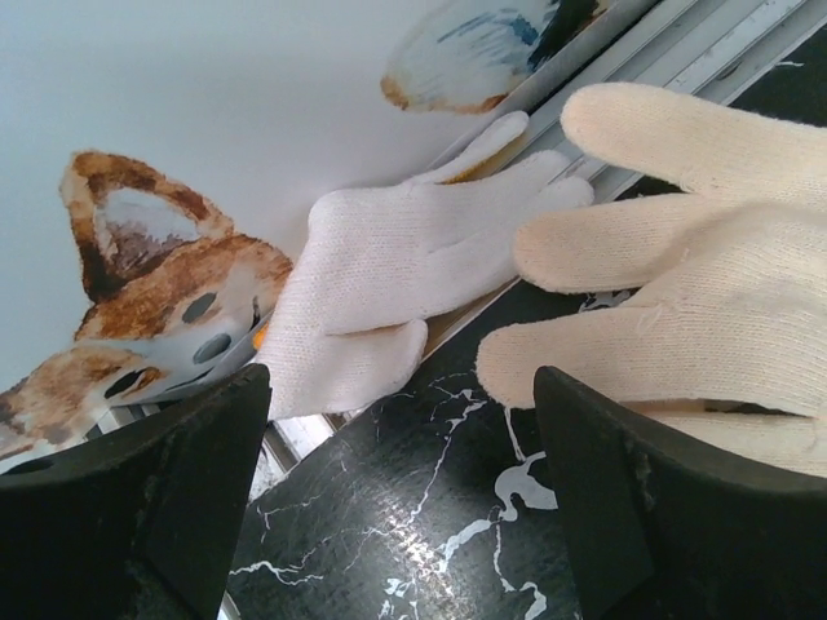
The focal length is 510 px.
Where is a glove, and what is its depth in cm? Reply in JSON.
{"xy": [394, 257], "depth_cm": 19.5}
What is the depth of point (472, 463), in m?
0.182
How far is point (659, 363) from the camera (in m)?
0.153
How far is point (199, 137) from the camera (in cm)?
13.6
